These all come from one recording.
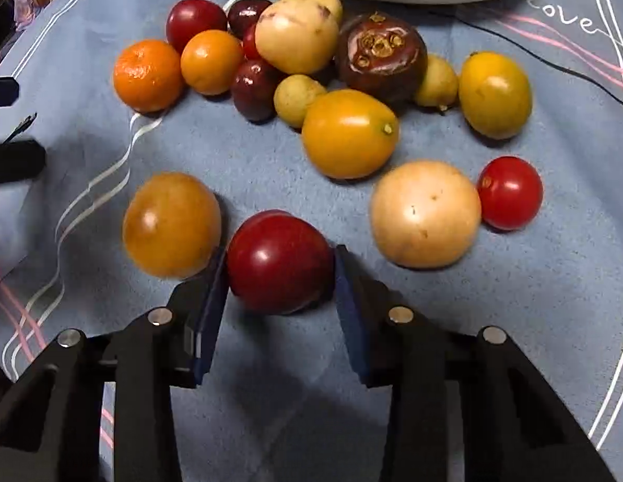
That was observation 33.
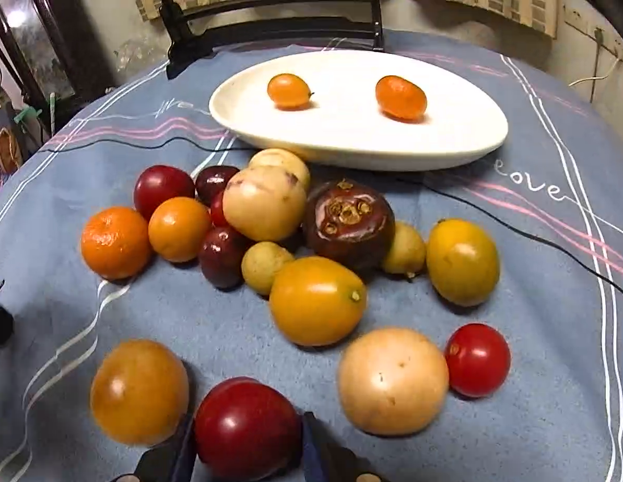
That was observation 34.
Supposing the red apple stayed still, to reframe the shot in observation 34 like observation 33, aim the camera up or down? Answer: down
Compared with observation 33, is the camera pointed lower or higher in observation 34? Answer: higher
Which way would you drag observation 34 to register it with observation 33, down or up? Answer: up
